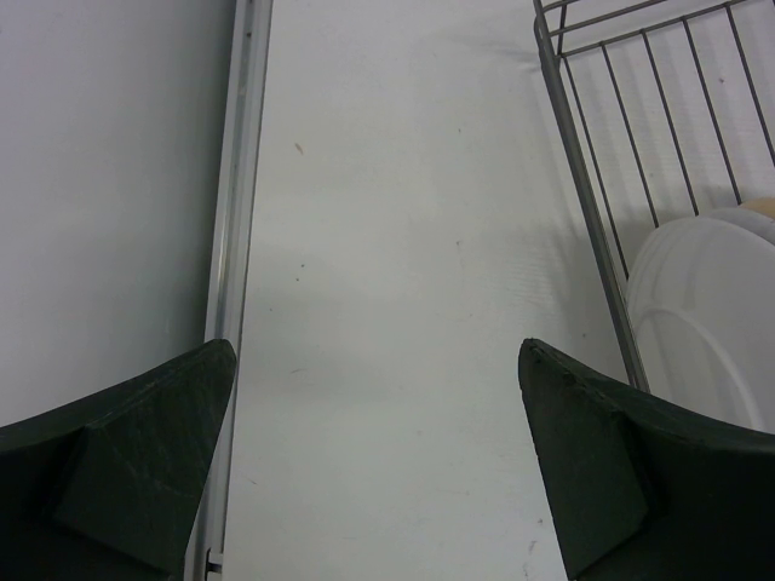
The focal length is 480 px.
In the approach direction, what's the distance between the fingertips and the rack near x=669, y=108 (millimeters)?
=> Approximately 260 millimeters.
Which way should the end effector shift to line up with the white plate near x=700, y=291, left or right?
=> Right.
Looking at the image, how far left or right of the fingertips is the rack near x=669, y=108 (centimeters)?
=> Right by 22.1 centimeters.
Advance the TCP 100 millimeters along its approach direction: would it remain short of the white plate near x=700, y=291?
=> No.
